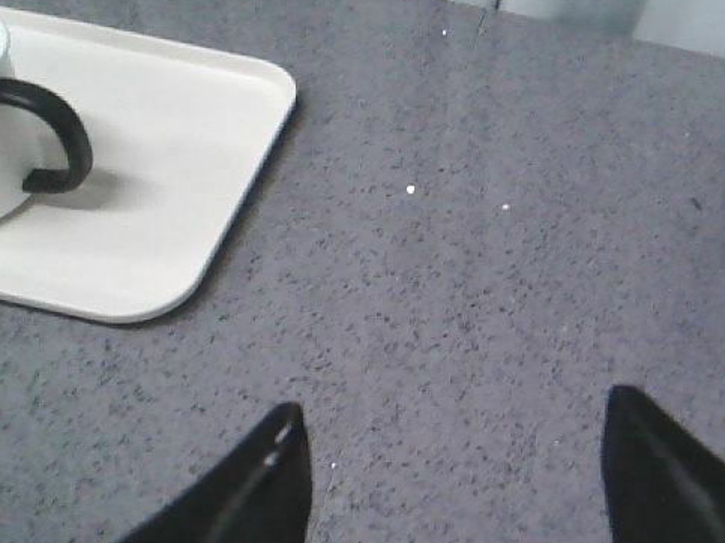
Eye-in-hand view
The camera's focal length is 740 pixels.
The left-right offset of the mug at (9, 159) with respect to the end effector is 0.221 metres to the left.
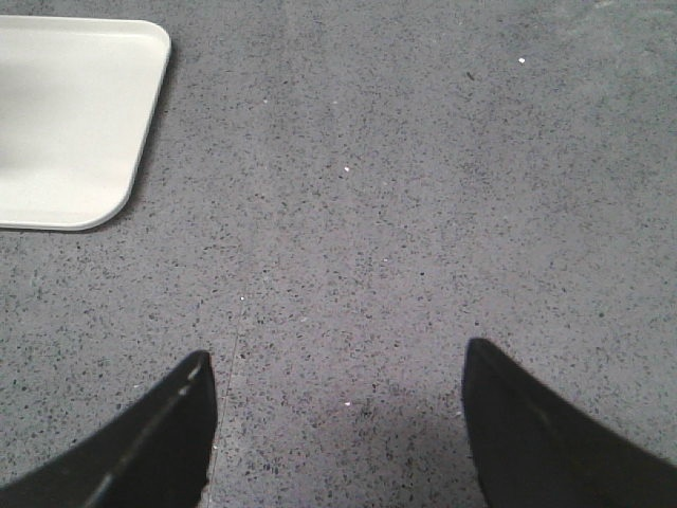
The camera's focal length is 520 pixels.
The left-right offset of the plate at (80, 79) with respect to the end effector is 0.221 metres to the left.
